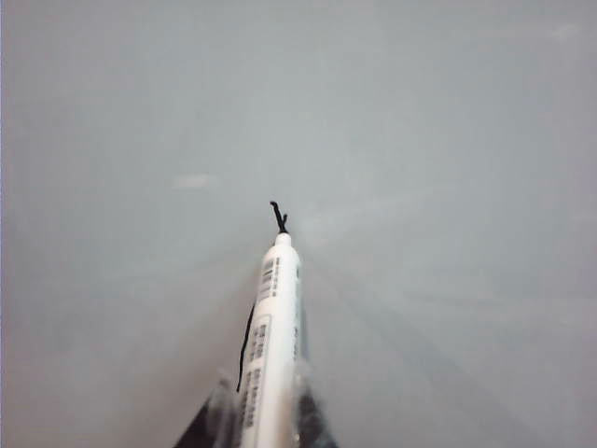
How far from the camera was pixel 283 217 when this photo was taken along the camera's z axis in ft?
0.631

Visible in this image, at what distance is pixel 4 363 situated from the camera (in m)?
0.240

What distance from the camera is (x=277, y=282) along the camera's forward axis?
0.466 feet

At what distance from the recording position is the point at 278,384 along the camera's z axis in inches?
4.11

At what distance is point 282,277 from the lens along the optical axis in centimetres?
14.5

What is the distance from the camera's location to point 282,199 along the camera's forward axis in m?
0.192

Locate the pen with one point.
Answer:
(270, 355)
